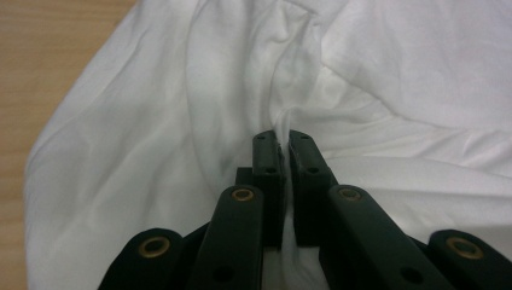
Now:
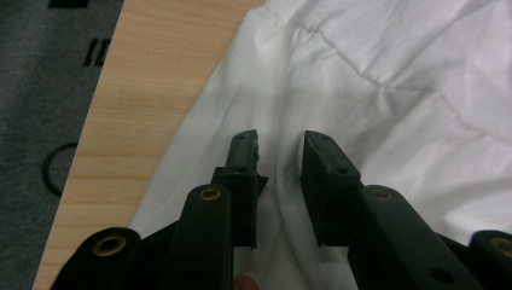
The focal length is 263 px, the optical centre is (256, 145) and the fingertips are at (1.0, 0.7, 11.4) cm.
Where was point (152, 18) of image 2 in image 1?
[12, 16]
